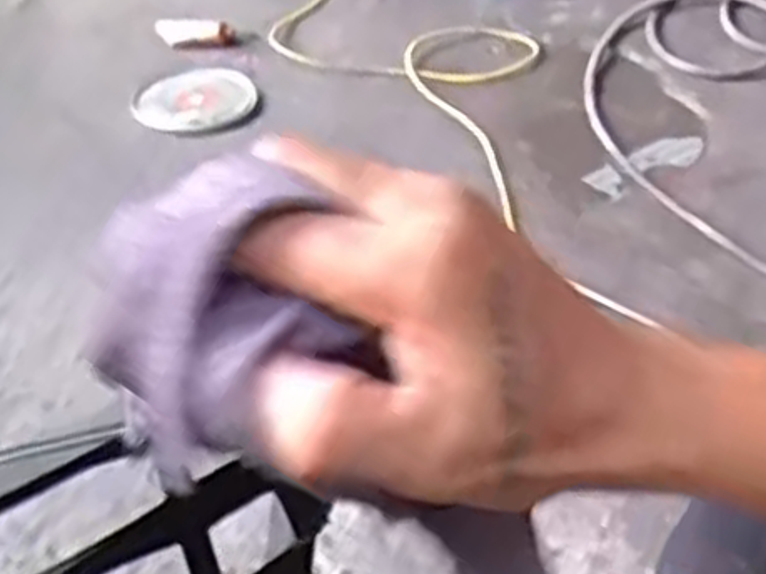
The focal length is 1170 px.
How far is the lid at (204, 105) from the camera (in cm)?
150.4
